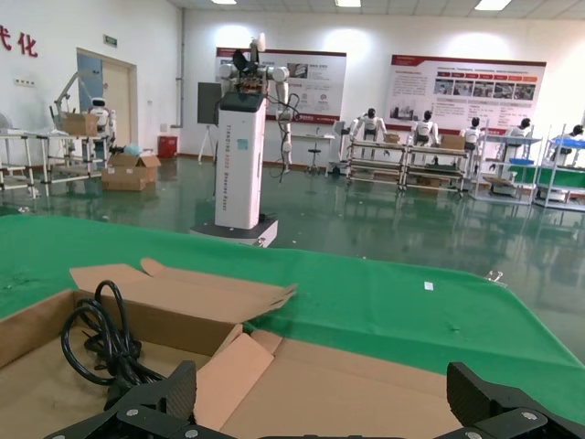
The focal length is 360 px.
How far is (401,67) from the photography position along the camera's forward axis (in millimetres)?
6191

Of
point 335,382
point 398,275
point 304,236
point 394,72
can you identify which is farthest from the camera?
point 394,72

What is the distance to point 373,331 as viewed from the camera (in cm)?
52.7

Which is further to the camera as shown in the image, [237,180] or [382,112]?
[382,112]

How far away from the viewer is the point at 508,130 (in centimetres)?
595.0

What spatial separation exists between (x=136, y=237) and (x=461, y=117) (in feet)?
21.357

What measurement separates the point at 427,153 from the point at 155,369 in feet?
19.334

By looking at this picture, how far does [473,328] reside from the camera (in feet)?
1.802

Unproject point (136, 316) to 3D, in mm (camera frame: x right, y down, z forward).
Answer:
(-207, 125, 467)

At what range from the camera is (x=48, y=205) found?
12.767 feet

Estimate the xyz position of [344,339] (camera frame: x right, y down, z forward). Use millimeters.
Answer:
(70, 165, 501)

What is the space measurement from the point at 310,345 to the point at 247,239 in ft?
6.760

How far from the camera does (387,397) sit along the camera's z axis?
39.1cm

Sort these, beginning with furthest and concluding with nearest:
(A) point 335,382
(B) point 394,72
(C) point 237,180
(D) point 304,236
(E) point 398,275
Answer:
(B) point 394,72 → (D) point 304,236 → (C) point 237,180 → (E) point 398,275 → (A) point 335,382

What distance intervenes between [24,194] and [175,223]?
6.810 feet

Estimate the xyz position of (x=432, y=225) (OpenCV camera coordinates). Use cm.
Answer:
(159.8, 4.4, 413.0)

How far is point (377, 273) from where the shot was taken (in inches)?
28.68

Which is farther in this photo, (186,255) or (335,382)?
(186,255)

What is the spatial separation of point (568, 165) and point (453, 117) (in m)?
1.919

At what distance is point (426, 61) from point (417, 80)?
1.045ft

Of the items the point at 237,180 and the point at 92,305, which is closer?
the point at 92,305

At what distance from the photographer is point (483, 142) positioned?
5578 mm

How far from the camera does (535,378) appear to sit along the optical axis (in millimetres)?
445
